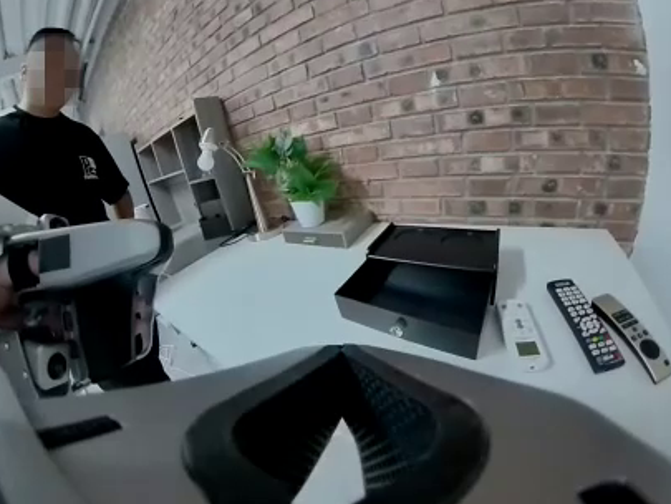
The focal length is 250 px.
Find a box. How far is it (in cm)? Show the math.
Location: (424, 284)
Endpoints: (365, 261), (493, 297)
Apparent size = √((493 − 365)² + (297 − 261)²) = 133 px
Actual size ≈ 24.6 cm
Depth = focal length × actual size / apparent size = 250 × 24.6 / 133 = 46.2 cm
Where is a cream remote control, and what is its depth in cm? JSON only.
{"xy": [524, 344], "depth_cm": 28.7}
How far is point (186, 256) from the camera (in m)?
0.956
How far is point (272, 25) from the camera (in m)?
0.713
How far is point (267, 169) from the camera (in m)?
0.754
